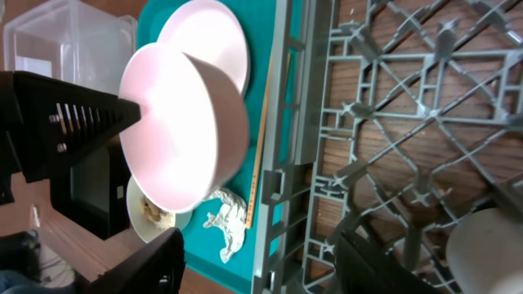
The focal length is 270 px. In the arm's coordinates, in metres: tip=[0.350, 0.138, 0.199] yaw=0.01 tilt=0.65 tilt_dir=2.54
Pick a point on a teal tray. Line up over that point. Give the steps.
Teal tray: at (240, 265)
Going straight down, the gripper lands at: (345, 183)
Error right in the picture ≈ -0.159 m
Error up in the picture ≈ -0.148 m
Picture right, in the arm's axes = (cos(yaw), sin(yaw)) = (cos(0.01), sin(0.01)) = (1.000, 0.010)
Picture up, in the arm's axes = (-sin(yaw), cos(yaw)) = (-0.010, 1.000)
Move = error right × picture right + error up × picture up = -0.159 × (1.000, 0.010) + (-0.148) × (-0.010, 1.000) = (-0.158, -0.150) m
Target = tip + move = (0.350, 0.138) + (-0.158, -0.150) = (0.192, -0.012) m
Length of the move = √((-0.158)² + (-0.150)²) = 0.218 m
Lined up already (within 0.02 m)? 0.218 ≥ 0.02, so no
